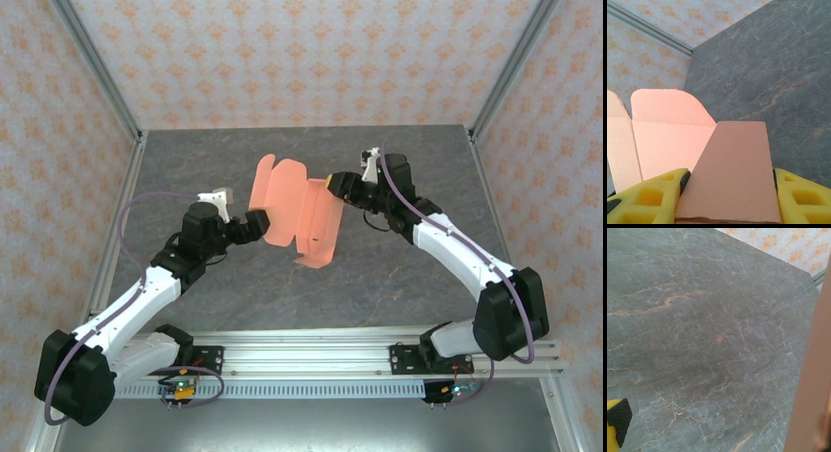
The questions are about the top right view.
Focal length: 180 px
Q: For this image, determine the depth of the folded panel at pixel (x=735, y=158).
A: about 9.7 centimeters
Q: Distance from the folded panel at pixel (x=735, y=158) to the point at (x=637, y=180)?
A: about 17.2 centimeters
Q: which is nearer, the point at (x=708, y=195) or the point at (x=764, y=48)
A: the point at (x=708, y=195)
Q: How far does the camera sit from the point at (x=637, y=24)?
A: about 69.6 centimeters
Q: how much behind the point at (x=637, y=180) is the point at (x=720, y=14)
A: about 35.1 centimeters
Q: Estimate depth: the point at (x=696, y=200).
A: about 7.1 centimeters
